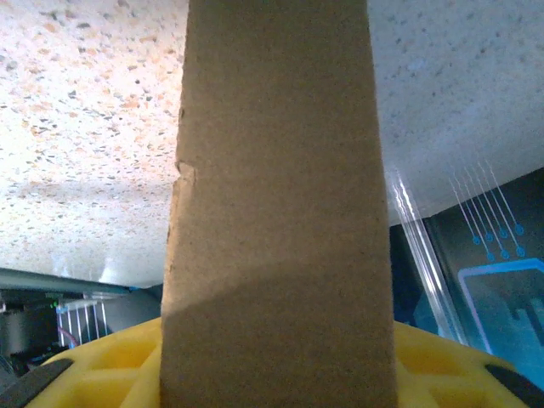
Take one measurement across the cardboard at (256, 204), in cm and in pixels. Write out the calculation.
Actual size ≈ 3.8 cm
Edges: (172, 204), (386, 204)
Size in the image = 386 - 172 = 214 px
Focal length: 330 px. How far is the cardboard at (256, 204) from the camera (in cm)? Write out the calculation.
Depth = focal length · actual size / size in the image = 330 · 3.8 / 214 = 5.9 cm
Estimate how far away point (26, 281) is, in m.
0.36
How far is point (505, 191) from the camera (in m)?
0.60
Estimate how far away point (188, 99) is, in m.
0.06
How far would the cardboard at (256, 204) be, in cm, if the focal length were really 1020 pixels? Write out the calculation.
Depth = focal length · actual size / size in the image = 1020 · 3.8 / 214 = 18.1 cm
